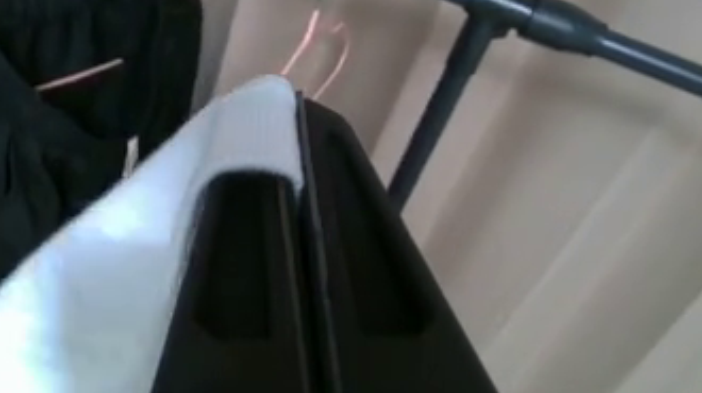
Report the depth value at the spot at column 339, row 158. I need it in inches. 4.7
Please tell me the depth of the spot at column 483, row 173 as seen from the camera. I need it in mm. 829
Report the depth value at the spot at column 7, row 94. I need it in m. 0.496
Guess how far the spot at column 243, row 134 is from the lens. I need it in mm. 116
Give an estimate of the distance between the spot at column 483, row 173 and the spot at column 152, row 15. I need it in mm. 412
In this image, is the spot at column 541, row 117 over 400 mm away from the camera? Yes.
